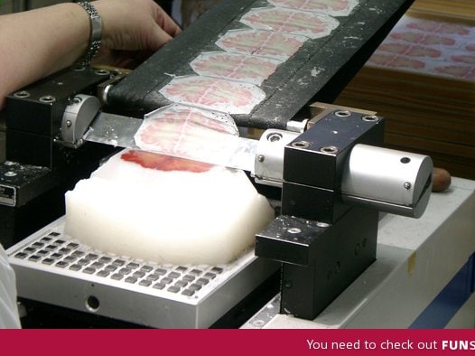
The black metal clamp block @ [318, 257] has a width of 9 centimeters.
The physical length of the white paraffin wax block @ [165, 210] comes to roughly 16 centimeters.
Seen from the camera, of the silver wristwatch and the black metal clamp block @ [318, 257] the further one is the silver wristwatch.
